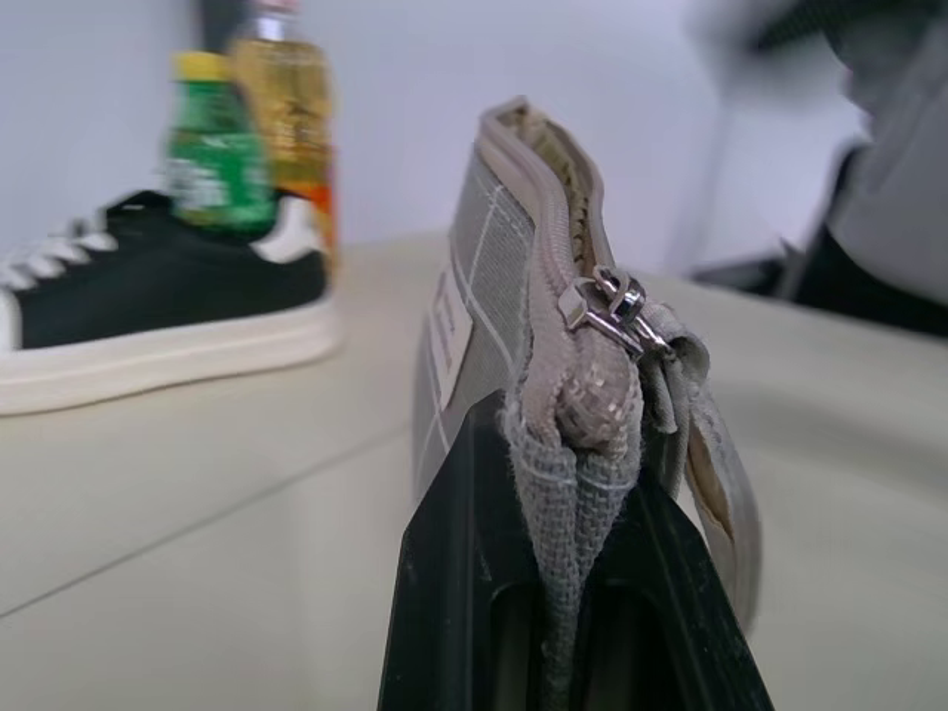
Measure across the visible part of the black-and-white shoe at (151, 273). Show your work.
True span ≈ 12.1 cm
Edge pixels: (137, 195), (173, 383)
Span in the image = √((173 - 137)² + (383 - 195)²) = 191 px
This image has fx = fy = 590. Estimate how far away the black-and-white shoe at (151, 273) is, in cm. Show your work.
Distance from the camera = focal length × true span / span in the image = 590 × 12.1 / 191 = 37.4 cm
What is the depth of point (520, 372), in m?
0.071
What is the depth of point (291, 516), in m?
0.264
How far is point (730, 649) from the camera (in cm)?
5.3
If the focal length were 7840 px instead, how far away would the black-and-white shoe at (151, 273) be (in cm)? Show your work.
Distance from the camera = focal length × true span / span in the image = 7840 × 12.1 / 191 = 496.7 cm
